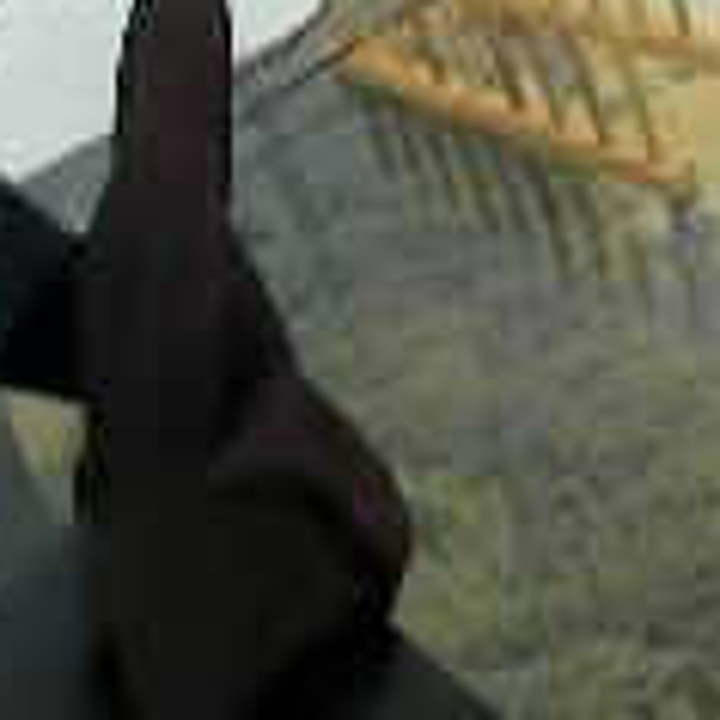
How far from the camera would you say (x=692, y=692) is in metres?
0.558

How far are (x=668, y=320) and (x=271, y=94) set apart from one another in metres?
0.482

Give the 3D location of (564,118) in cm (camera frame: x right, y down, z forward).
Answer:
(13.1, -15.7, 93.5)

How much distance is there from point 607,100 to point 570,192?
10.6cm

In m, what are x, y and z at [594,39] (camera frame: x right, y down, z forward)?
(0.163, -0.226, 1.017)

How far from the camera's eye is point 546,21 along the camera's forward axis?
1064 millimetres

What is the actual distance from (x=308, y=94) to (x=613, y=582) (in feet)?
1.934

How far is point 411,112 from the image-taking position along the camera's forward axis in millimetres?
1018

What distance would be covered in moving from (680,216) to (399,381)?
0.186 m

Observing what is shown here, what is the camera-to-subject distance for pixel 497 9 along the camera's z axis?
110.3cm

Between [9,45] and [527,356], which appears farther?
[9,45]

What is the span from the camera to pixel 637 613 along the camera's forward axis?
0.598m

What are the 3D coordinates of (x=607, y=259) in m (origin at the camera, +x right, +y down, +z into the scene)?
(0.136, -0.056, 0.804)

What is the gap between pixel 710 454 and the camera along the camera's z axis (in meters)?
0.660

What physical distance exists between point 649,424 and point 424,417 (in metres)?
0.115

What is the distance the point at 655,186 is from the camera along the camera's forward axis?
0.844 metres

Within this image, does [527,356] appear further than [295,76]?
No

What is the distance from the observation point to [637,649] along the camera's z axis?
1.910ft

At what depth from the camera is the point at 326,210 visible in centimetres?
94.9

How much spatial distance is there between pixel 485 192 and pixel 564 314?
15.1cm
